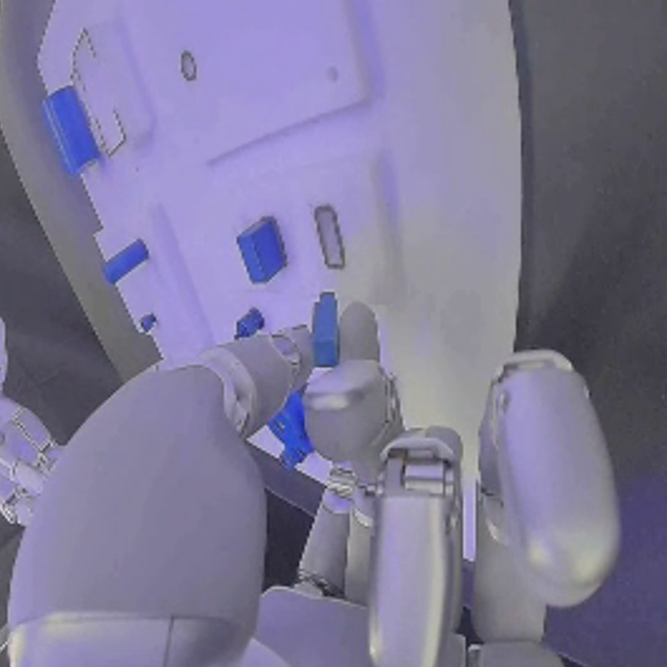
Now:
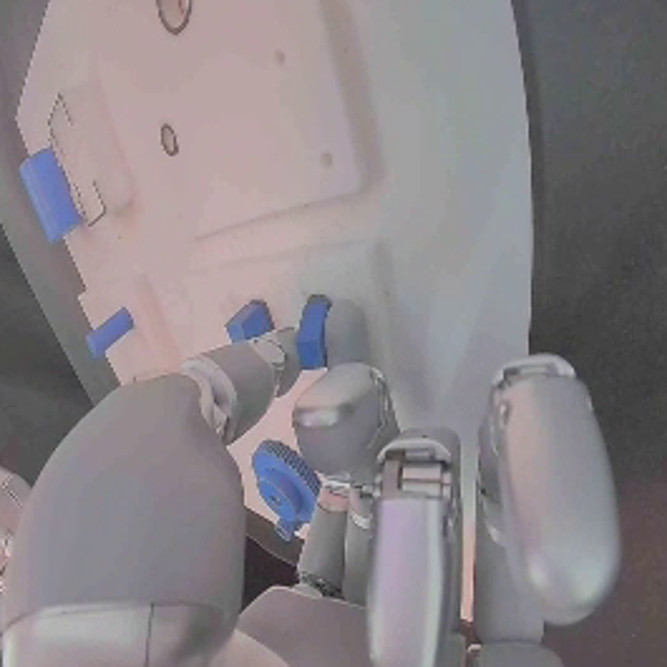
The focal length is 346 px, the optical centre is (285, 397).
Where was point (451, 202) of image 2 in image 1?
[447, 115]
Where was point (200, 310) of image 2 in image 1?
[212, 234]
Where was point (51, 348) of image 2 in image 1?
[64, 296]
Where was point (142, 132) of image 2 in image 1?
[162, 62]
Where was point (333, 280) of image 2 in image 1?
[337, 193]
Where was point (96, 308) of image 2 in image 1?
[111, 242]
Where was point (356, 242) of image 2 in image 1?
[359, 155]
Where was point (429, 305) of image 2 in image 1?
[427, 216]
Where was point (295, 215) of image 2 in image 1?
[304, 132]
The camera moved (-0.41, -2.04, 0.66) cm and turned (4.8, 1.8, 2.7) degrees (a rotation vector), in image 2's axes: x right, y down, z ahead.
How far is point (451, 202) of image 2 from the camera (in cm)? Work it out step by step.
Same point in image 1: (447, 115)
Lens distortion: too large to triangulate
Estimated depth ≈ 9.0 cm
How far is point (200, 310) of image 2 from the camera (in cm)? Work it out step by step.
Same point in image 1: (212, 234)
Lens distortion: too large to triangulate
Estimated depth ≈ 20.4 cm
